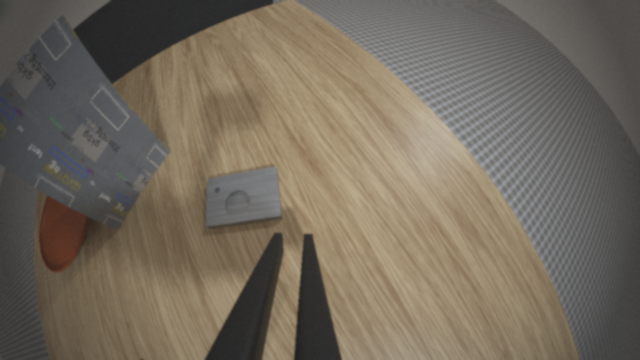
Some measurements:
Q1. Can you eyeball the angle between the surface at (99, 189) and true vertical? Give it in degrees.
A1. approximately 0°

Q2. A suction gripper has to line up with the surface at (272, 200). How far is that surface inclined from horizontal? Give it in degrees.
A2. approximately 0°

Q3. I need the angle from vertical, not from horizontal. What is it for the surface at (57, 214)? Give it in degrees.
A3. approximately 90°

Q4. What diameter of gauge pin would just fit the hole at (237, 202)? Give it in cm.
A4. approximately 2 cm

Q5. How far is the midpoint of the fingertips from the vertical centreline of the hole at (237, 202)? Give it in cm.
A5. approximately 6 cm

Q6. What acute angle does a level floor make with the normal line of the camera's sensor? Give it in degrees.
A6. approximately 64°

